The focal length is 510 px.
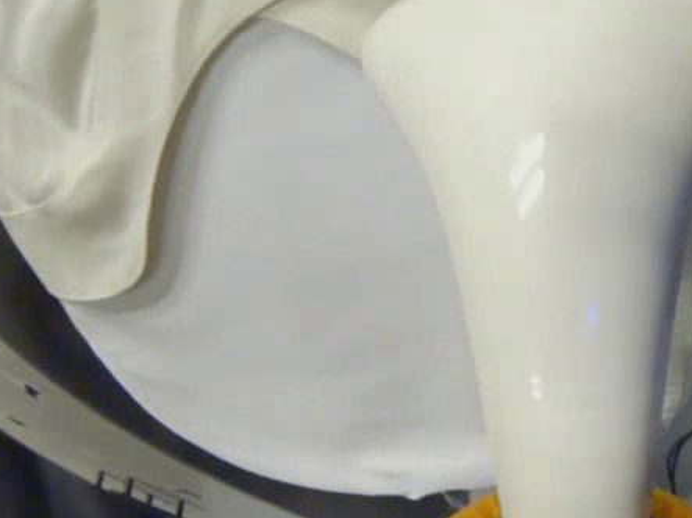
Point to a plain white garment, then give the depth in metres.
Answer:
[278, 333], 0.243 metres

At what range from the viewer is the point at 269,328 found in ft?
0.799

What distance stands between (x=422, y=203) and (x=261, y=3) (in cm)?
10.2

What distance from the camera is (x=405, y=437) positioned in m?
0.260

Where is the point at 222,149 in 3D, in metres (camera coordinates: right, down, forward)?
(-0.053, -0.048, 0.197)

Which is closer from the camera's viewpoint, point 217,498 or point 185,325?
point 185,325

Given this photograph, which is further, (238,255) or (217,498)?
(217,498)

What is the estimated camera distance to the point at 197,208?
8.60 inches

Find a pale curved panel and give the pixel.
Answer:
[44,418]

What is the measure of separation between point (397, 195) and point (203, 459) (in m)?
0.375

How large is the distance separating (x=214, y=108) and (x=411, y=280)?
11.2cm

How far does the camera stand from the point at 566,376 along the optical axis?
91 mm

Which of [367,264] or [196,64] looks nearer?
[196,64]

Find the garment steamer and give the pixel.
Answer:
[577, 222]

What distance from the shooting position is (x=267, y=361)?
0.255 m

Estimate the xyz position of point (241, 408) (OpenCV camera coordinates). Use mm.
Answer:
(-66, 92, 281)

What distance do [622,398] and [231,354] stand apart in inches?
8.25

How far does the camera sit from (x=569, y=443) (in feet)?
0.293

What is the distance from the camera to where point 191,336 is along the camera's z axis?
262 millimetres

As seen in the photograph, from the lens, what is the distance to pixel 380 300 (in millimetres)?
216
